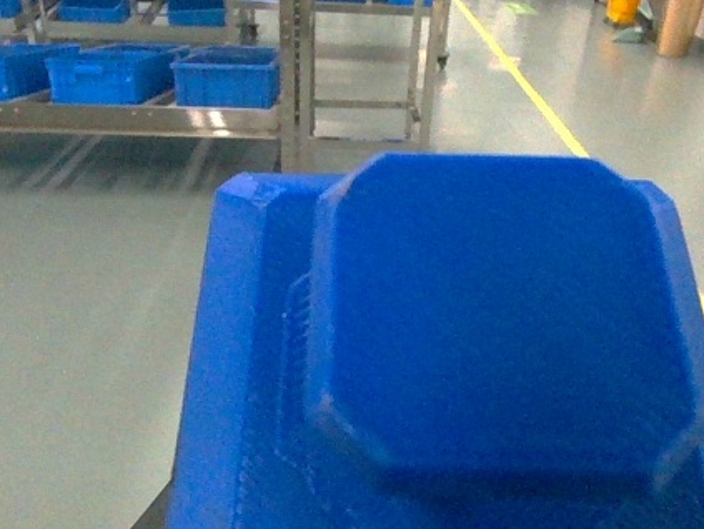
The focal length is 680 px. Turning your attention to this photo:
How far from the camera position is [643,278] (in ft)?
0.198

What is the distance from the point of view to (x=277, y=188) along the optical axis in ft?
0.232

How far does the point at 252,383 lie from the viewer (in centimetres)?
6.4

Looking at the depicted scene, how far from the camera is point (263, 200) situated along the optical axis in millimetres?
69

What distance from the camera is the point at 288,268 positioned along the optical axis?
0.219ft

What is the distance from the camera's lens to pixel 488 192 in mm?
63

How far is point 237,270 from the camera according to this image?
0.066 metres

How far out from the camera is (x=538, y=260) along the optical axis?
0.061 m

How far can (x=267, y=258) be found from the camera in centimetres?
6.7
